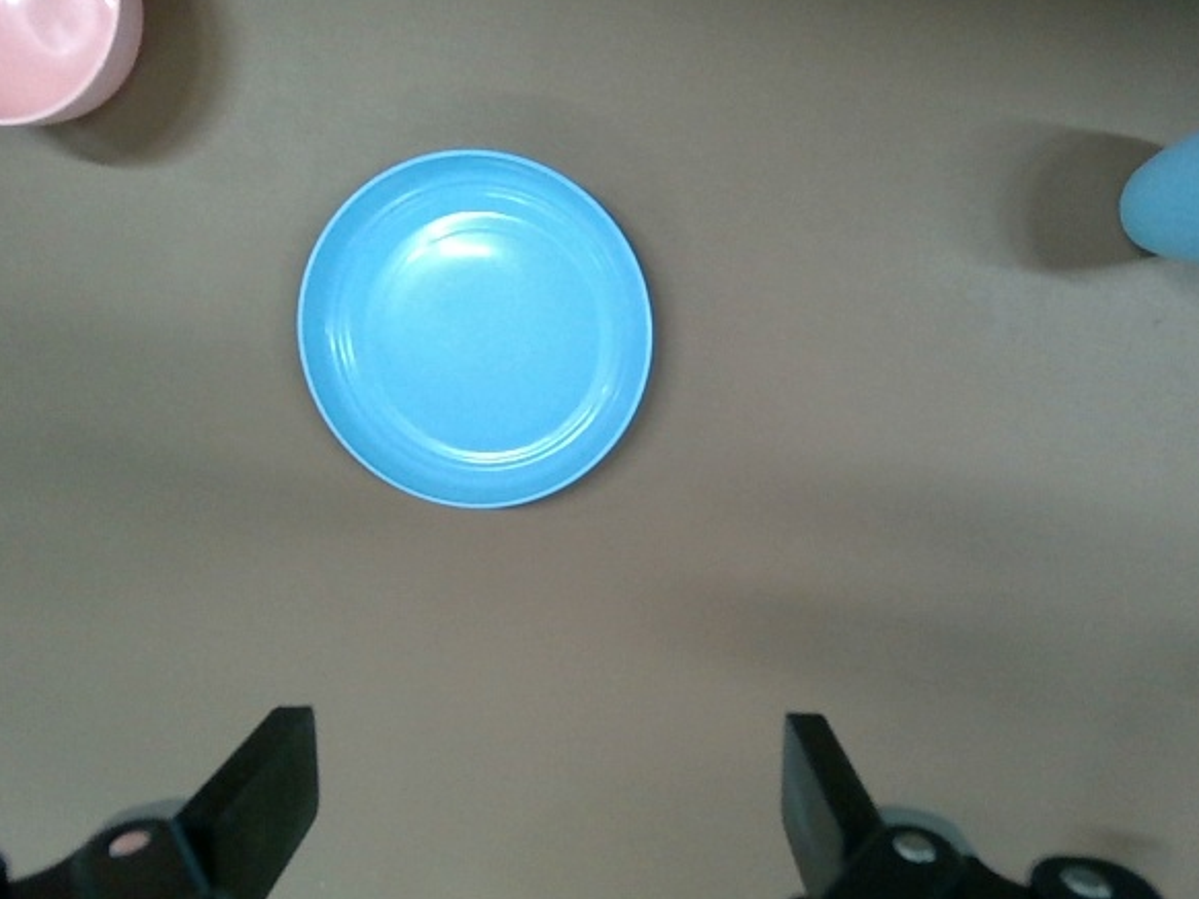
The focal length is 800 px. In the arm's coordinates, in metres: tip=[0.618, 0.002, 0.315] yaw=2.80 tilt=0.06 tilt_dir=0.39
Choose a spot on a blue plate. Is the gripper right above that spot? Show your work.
Blue plate: pixel (478, 328)
Going straight down, the gripper lands at: (610, 458)
Offset right in the picture ≈ -0.076 m
Offset up in the picture ≈ 0.078 m
Picture right, in the arm's axes = (cos(yaw), sin(yaw)) = (cos(2.80), sin(2.80)) = (-0.942, 0.335)
Picture up, in the arm's axes = (-sin(yaw), cos(yaw)) = (-0.335, -0.942)
Move = offset right · picture right + offset up · picture up = -0.076 · (-0.942, 0.335) + 0.078 · (-0.335, -0.942) = (0.045, -0.099) m
Goal = tip + move = (0.618, 0.002) + (0.045, -0.099) = (0.663, -0.097) m
Distance to move = √(0.045² + (-0.099)²) = 0.109 m
Lined up (within 0.02 m)? 0.109 ≥ 0.02, so no
